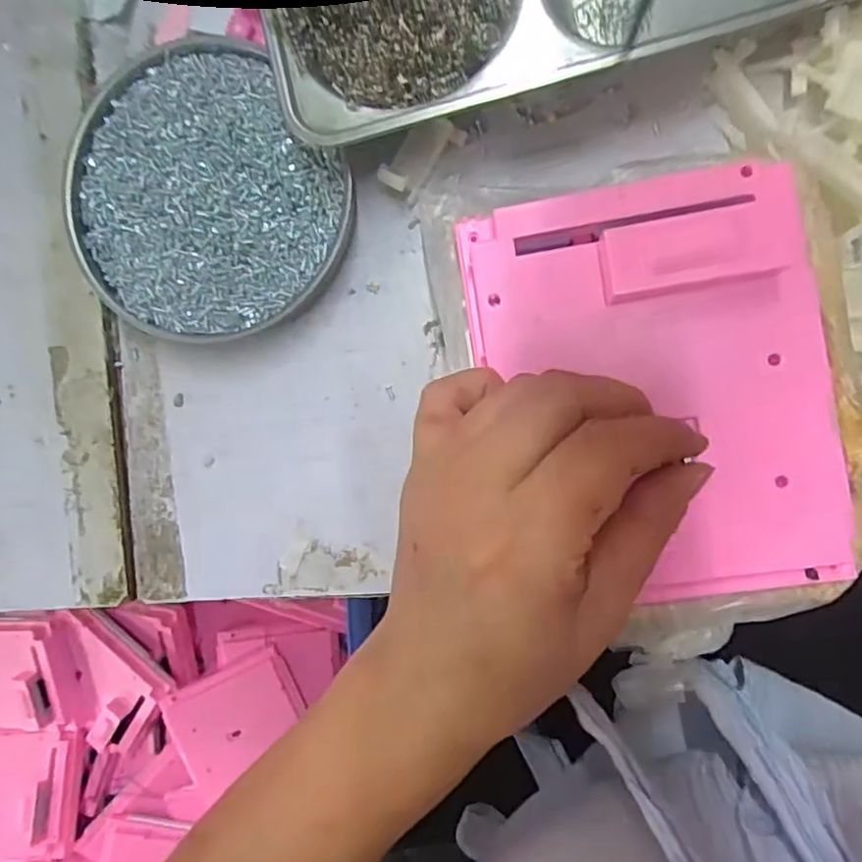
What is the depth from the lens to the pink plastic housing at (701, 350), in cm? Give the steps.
Opposite edges: (630, 183), (699, 598)
Real size across the line of sight ≈ 15.9 cm
Size in the image = √((699 − 630)² + (598 − 183)²) = 421 px
Focal length ≈ 650 px
Distance = focal length × real size ÷ size in the image = 650 × 15.9 ÷ 421 = 24.5 cm
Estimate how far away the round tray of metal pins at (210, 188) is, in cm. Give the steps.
Opposite edges: (208, 37), (208, 342)
Real size across the line of sight ≈ 14.6 cm
Size in the image = 342 − 37 = 305 px
Distance = focal length × real size ÷ size in the image = 650 × 14.6 ÷ 305 = 31.1 cm
